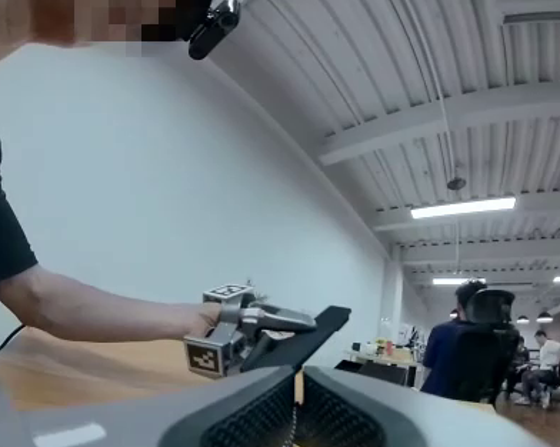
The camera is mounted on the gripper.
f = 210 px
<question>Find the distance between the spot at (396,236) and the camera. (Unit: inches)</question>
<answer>approximately 159.7 in</answer>
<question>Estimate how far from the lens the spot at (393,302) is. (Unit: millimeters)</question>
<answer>approximately 3601 mm</answer>
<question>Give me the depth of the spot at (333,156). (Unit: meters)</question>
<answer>approximately 2.329 m</answer>
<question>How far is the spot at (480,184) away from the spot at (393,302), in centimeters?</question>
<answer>approximately 254.4 cm</answer>
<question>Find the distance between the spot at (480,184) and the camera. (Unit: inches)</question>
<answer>approximately 85.6 in</answer>
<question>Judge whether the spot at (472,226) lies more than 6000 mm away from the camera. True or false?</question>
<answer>false</answer>
